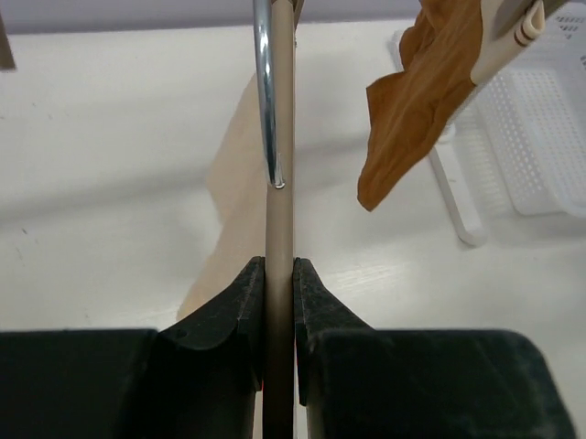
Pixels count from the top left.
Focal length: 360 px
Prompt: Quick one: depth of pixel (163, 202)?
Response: About 45.1 centimetres from the camera.

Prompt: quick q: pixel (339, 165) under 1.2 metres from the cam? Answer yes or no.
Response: yes

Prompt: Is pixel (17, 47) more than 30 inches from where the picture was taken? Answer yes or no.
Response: no

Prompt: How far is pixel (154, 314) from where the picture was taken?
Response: The camera is 40.8 centimetres from pixel (154, 314).

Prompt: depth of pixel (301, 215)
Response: It's 48.1 centimetres away.

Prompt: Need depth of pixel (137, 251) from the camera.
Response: About 42.7 centimetres from the camera.

